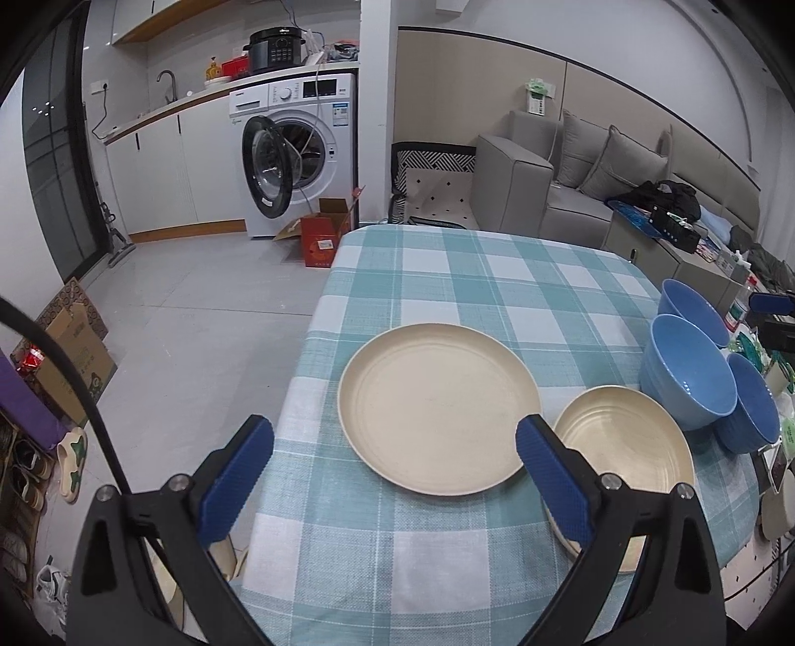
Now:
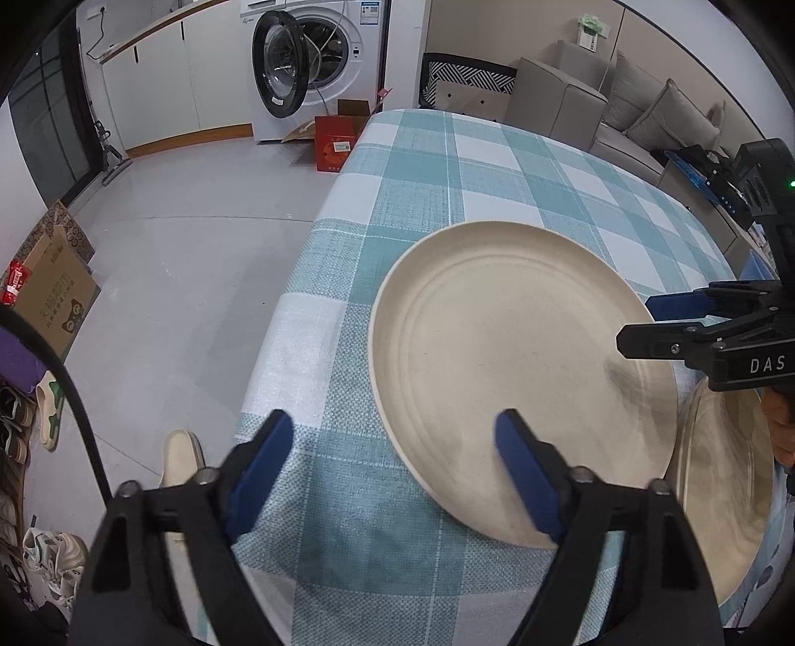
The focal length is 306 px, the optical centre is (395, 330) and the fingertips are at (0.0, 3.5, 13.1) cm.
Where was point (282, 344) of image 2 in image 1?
[295, 403]
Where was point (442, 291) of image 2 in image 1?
[383, 370]
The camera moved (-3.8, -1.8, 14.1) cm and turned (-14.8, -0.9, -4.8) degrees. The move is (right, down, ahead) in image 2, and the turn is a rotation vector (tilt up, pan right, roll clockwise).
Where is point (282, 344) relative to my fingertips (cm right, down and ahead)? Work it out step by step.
Match in image 1: (295, 403)
Lens distortion: too large to triangulate
Depth by eye: about 15.8 cm
Right of the camera: about -6.1 cm
Down from the camera: about 0.7 cm
Offset = (right, down, depth) - fingertips = (-6.1, 0.7, 15.8) - (0.0, 3.5, 13.1) = (-6.1, -2.8, 2.7) cm
If I closed now, would that point be between the fingertips? no
